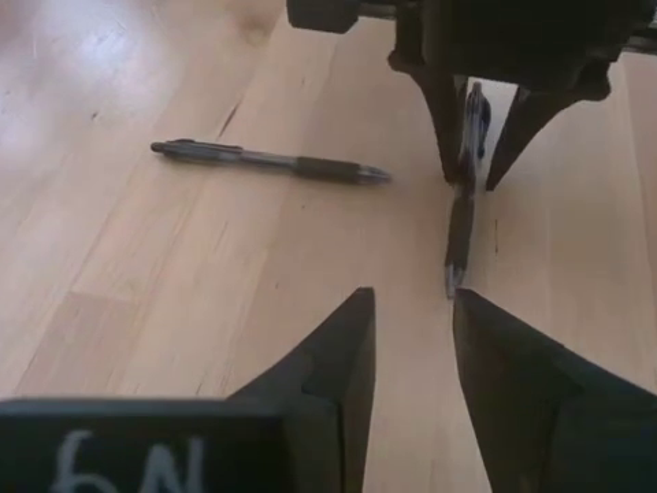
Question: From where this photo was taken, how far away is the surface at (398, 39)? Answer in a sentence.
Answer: It's 194 millimetres away.

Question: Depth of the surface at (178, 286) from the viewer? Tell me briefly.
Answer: 227 millimetres.

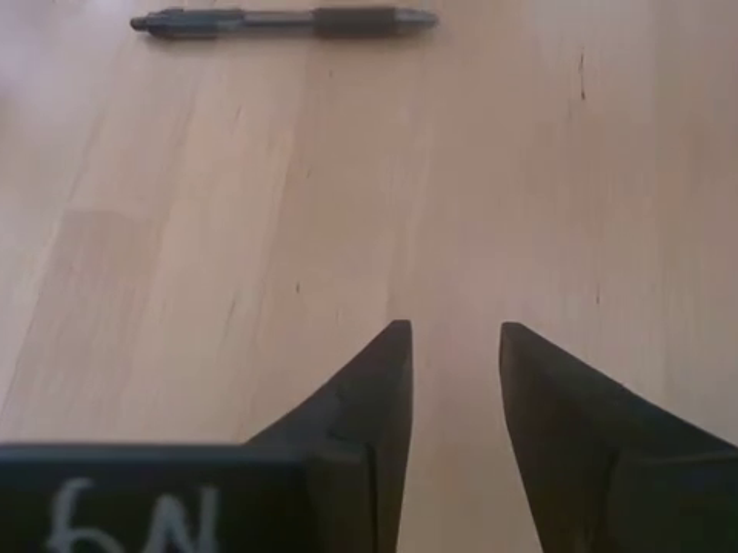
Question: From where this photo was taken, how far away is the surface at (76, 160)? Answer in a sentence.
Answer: It's 225 millimetres away.

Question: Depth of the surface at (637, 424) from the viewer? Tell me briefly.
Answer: 61 millimetres.

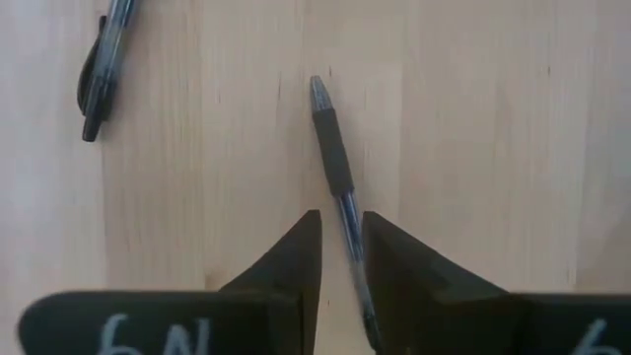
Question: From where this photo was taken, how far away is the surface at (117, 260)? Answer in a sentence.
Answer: It's 152 millimetres away.

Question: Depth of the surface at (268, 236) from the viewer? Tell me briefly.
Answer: 154 millimetres.

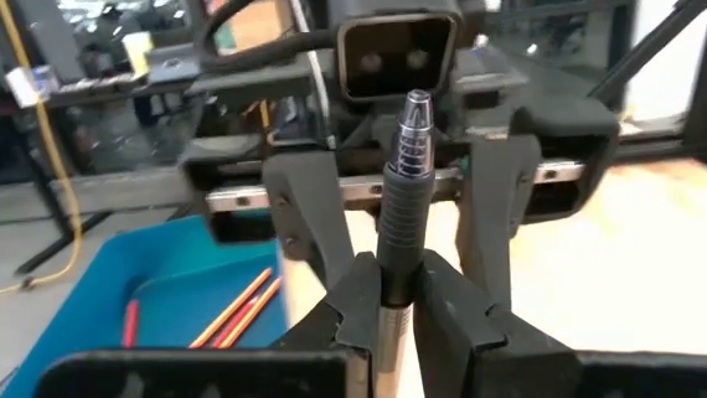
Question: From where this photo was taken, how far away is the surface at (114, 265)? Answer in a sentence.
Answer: It's 426 millimetres away.

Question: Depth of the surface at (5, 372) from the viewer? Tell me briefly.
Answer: 1575 millimetres.

